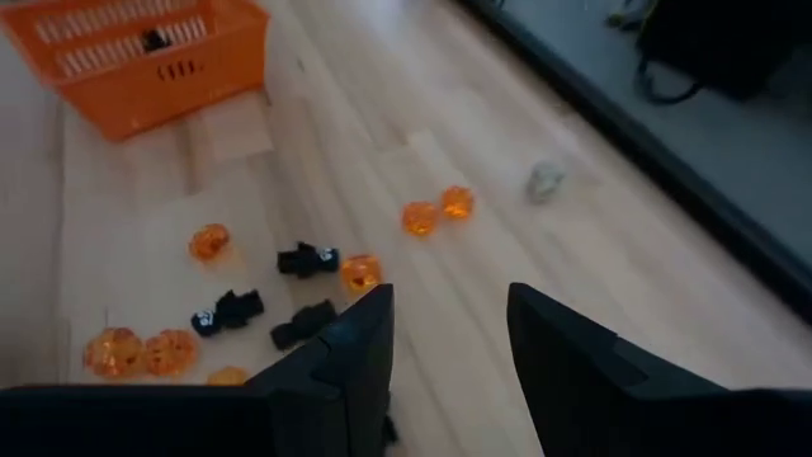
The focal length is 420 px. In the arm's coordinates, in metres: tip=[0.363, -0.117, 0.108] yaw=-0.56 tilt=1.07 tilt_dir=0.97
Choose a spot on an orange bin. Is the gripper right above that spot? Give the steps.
Orange bin: pixel (131, 88)
Spot straight below the gripper: (413, 426)
Error right in the picture ≈ -0.195 m
Error up in the picture ≈ 0.194 m
Picture right, in the arm's axes = (cos(yaw), sin(yaw)) = (cos(-0.56), sin(-0.56)) = (0.847, -0.531)
Picture up, in the arm's axes = (-sin(yaw), cos(yaw)) = (0.531, 0.847)
Move = error right × picture right + error up × picture up = -0.195 × (0.847, -0.531) + 0.194 × (0.531, 0.847) = (-0.062, 0.268) m
New position = tip + move = (0.363, -0.117) + (-0.062, 0.268) = (0.301, 0.151) m
Distance to move = √((-0.062)² + 0.268²) = 0.275 m
Lined up (within 0.02 m)? 0.275 ≥ 0.02, so no
